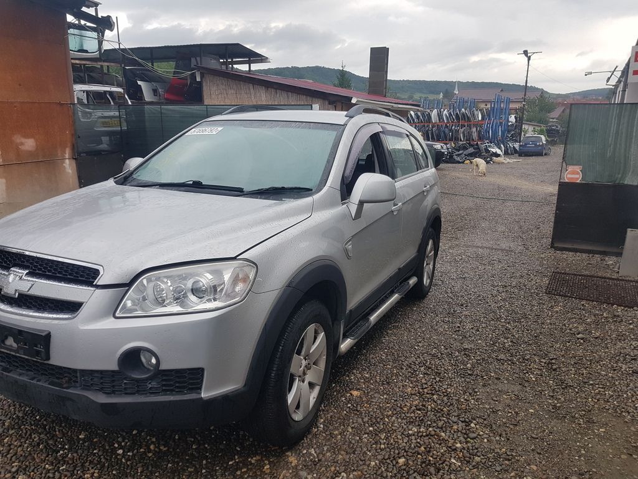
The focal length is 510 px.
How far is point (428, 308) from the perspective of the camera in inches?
200

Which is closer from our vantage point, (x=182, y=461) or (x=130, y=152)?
(x=182, y=461)

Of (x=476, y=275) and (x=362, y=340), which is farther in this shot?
(x=476, y=275)

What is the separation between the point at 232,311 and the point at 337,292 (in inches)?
37.2

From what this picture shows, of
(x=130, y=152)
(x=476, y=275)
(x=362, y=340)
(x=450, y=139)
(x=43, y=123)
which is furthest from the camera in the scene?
(x=450, y=139)

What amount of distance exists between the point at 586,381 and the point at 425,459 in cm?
166

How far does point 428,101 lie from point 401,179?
3115cm

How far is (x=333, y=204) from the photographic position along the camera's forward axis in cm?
312

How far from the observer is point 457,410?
321cm

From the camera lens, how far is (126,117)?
36.9 ft

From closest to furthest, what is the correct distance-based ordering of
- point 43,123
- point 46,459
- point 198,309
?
point 198,309 → point 46,459 → point 43,123

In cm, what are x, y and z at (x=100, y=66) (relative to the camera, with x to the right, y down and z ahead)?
(-792, -627, 1833)

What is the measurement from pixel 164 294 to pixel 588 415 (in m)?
2.73

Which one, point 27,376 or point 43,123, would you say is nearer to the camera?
point 27,376

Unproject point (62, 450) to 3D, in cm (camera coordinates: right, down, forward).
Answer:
(-134, 111, 265)

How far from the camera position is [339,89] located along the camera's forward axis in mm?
22406

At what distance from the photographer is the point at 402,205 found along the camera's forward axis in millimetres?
4156

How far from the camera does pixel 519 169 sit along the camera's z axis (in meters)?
24.3

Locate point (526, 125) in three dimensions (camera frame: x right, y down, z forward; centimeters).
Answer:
(2783, -1523, 6769)

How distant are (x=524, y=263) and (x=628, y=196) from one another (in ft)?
5.66

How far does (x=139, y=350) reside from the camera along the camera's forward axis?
84.0 inches

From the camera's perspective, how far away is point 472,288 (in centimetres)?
573

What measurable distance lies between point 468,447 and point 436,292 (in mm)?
2847
